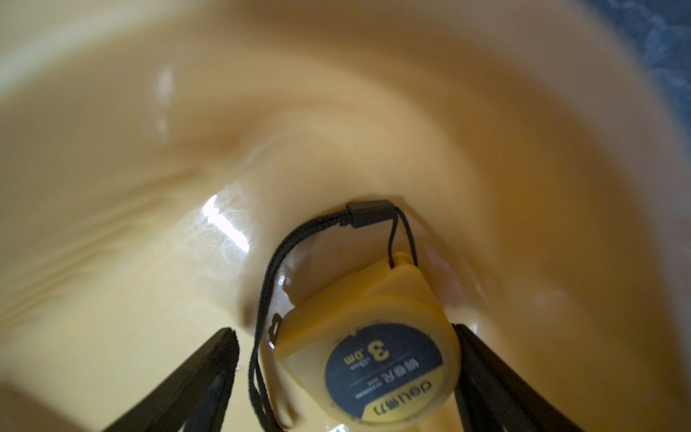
1. Operator check: the blue-labelled tape measure seen at (373,354) left or right of TCP?
right
